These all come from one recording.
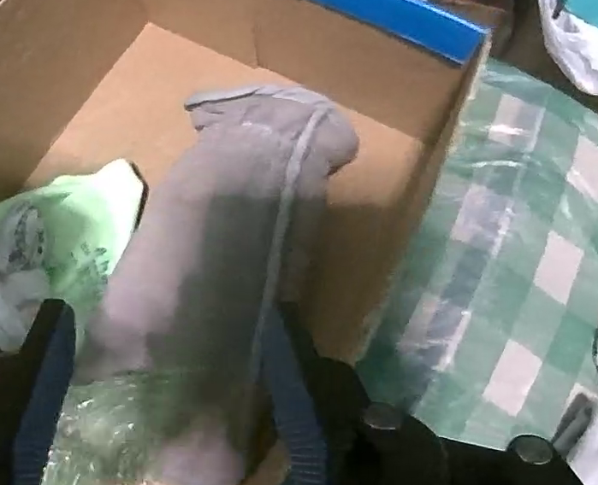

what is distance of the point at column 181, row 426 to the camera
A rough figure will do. ~23 cm
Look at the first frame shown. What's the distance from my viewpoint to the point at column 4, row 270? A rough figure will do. ~25 cm
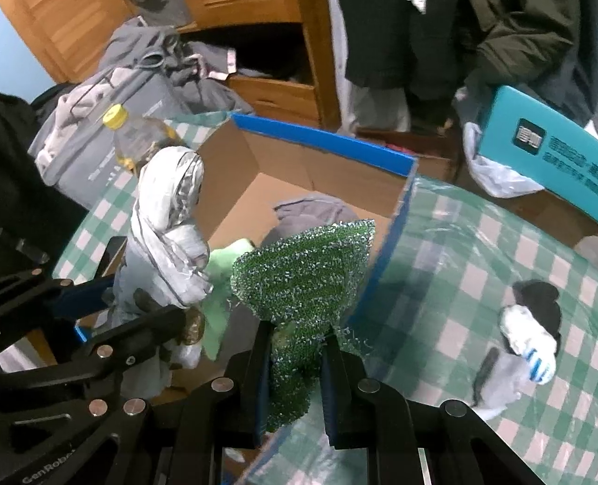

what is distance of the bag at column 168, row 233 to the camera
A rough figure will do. ~13 cm
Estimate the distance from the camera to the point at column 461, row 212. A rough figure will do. ~30 cm
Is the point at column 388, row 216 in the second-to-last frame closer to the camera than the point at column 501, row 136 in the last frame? Yes
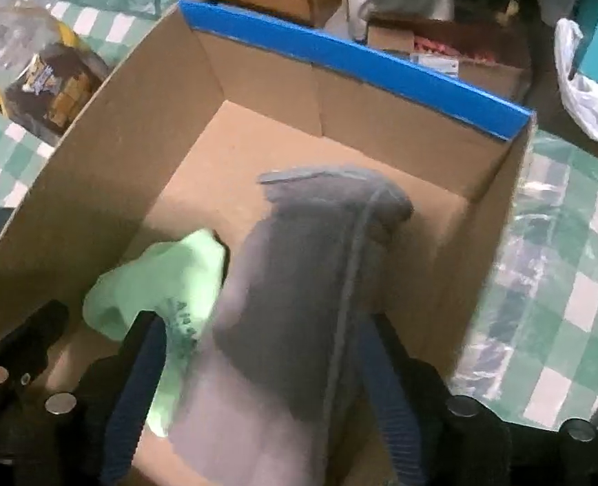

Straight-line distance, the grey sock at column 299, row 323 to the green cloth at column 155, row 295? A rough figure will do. ~9 cm
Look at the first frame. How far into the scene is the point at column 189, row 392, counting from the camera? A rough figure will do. ~23 cm
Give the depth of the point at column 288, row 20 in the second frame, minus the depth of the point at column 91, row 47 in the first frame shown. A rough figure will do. 24 cm
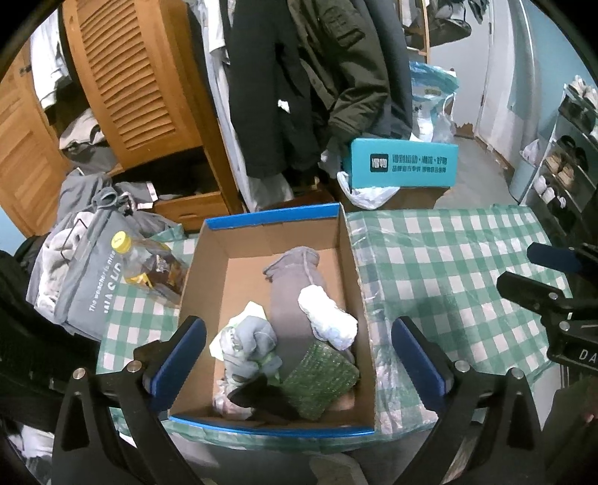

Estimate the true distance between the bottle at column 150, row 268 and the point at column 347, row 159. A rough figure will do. ~53 cm
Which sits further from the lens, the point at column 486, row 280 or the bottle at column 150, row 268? The point at column 486, row 280
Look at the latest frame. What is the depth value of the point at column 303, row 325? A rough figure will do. ~30 cm
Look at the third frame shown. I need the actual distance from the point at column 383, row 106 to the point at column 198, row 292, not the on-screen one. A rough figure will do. ~16 cm
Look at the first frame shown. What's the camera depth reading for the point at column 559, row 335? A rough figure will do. ~28 cm
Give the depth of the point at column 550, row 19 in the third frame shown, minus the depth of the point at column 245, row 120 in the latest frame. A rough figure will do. -9 cm
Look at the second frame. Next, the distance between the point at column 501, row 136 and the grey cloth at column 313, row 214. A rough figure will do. ~36 cm
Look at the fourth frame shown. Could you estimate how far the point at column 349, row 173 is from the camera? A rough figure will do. ~59 cm
